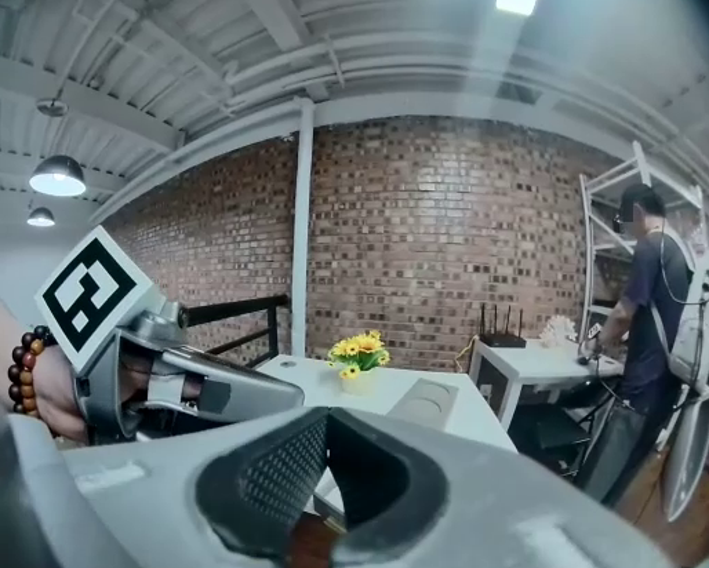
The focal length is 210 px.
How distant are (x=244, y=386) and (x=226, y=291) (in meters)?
1.889

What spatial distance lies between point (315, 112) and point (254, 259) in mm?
1353

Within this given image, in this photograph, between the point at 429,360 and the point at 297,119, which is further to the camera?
the point at 297,119

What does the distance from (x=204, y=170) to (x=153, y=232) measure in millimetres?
1077

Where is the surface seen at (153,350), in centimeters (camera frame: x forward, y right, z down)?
(8.5, -11.6, 3.7)

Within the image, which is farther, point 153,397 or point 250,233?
point 250,233

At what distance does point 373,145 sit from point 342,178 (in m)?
0.340

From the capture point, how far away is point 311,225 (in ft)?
4.925

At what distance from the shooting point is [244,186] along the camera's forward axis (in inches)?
63.33

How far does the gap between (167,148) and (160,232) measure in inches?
39.65

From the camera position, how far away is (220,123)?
179.9 centimetres

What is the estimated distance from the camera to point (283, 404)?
0.418ft

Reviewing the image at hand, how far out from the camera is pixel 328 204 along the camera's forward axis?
147.8 cm

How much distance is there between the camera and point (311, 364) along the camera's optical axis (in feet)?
2.563

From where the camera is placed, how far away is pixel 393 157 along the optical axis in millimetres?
1394

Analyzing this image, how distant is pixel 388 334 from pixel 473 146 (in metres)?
1.484

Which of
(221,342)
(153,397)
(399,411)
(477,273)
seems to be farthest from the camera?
(221,342)

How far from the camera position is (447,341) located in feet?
4.424

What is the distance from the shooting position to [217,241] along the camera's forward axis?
1.671 meters

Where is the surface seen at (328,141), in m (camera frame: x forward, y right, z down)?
(1.470, -0.175, -1.119)

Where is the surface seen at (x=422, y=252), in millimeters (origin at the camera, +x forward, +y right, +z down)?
(1375, 455, -209)

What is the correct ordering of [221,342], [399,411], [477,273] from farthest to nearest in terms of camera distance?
[221,342], [477,273], [399,411]

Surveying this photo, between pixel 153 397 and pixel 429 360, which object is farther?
pixel 429 360
